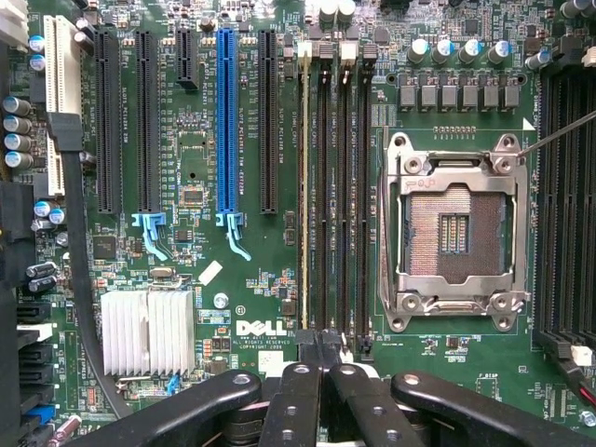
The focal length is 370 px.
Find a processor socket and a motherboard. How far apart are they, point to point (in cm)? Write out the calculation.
Processor socket: pixel (452, 251), depth ~ 19.1 cm
Motherboard: pixel (301, 165), depth ~ 18.9 cm
Difference in the image plane ~ 9.1 cm
Depth difference = 19.1 - 18.9 = 0.2 cm
Distance = sqrt(difference in the image plane**2 + depth difference**2) = sqrt(9.1**2 + 0.2**2) = 9.1 cm
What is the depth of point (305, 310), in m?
0.189
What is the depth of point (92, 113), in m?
0.192
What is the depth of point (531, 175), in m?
0.192
